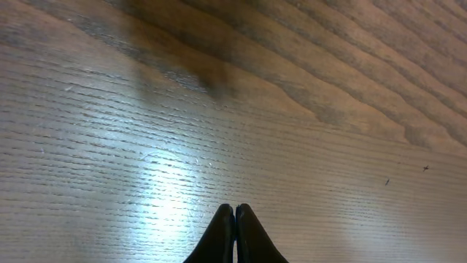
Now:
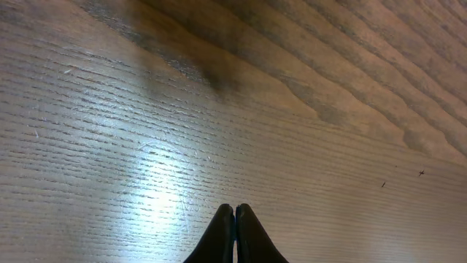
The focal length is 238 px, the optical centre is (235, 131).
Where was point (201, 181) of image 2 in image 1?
[203, 187]
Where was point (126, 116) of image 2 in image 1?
[127, 128]
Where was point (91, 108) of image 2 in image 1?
[93, 122]
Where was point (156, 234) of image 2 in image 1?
[163, 242]
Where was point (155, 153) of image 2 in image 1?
[157, 163]
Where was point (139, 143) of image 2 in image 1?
[140, 154]
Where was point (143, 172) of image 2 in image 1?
[146, 181]
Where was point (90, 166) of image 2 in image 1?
[94, 178]
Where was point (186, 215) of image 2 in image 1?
[191, 221]
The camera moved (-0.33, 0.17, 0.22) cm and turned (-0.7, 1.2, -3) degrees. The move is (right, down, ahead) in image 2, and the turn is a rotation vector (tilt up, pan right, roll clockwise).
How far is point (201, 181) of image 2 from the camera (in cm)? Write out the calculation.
Match in image 1: (203, 187)
Lens distortion: small
With the camera's turn undone = (203, 187) rotated by (0.7, -1.2, 3) degrees = (195, 182)
Disparity in x = 195 - 201 = -6 px, too small to triangulate
Estimated depth ≈ 14.8 cm
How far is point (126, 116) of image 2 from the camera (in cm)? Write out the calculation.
Match in image 1: (127, 128)
Lens distortion: small
With the camera's turn undone = (127, 128) rotated by (0.7, -1.2, 3) degrees = (121, 119)
Disparity in x = 121 - 126 = -5 px, too small to triangulate
Estimated depth ≈ 11.9 cm
